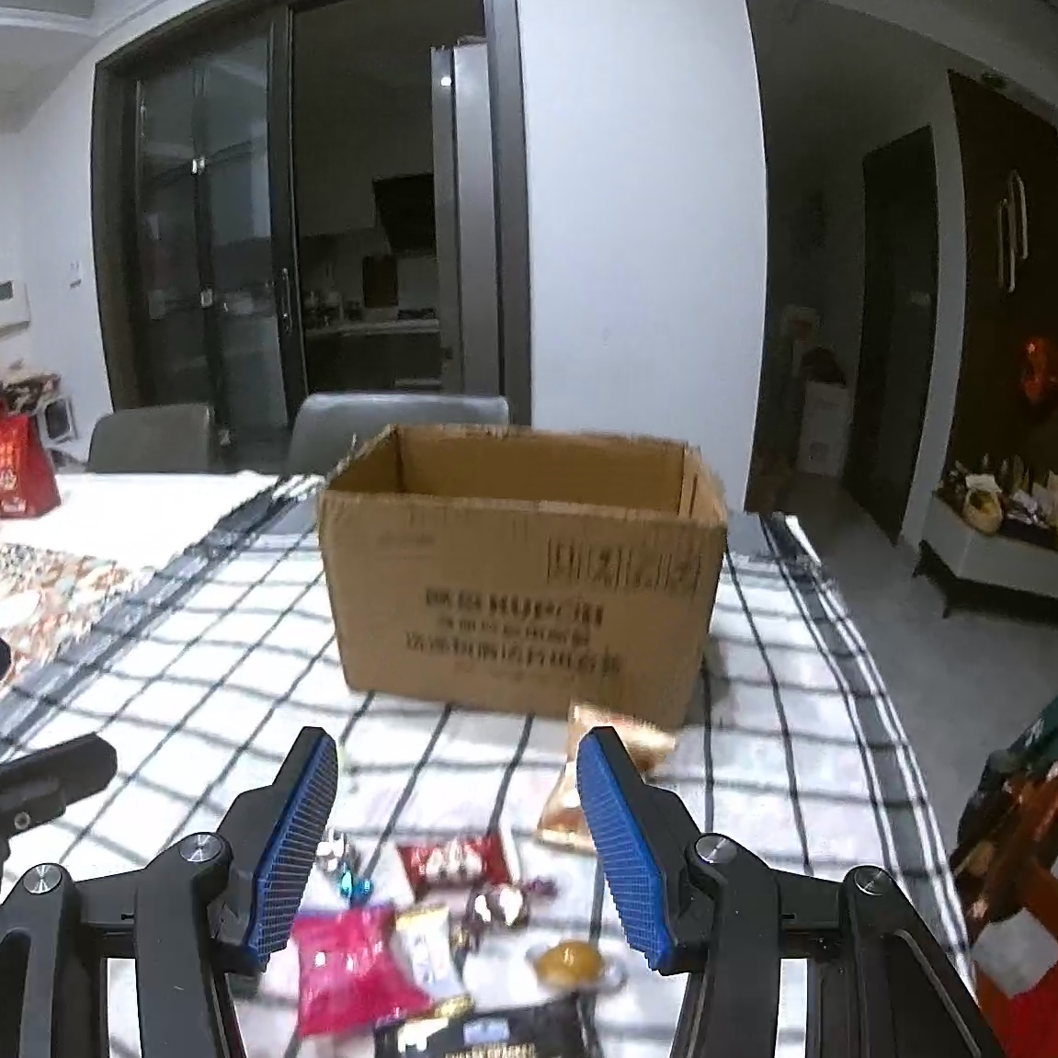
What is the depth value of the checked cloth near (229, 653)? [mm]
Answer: 432 mm
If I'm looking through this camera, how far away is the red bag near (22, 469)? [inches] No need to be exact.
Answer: 29 in
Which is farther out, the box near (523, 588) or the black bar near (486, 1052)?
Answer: The box
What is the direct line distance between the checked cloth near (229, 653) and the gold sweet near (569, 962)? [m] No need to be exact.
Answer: 0.34 m
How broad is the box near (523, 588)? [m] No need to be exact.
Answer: 0.23 m
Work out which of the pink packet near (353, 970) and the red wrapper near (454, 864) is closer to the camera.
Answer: The pink packet
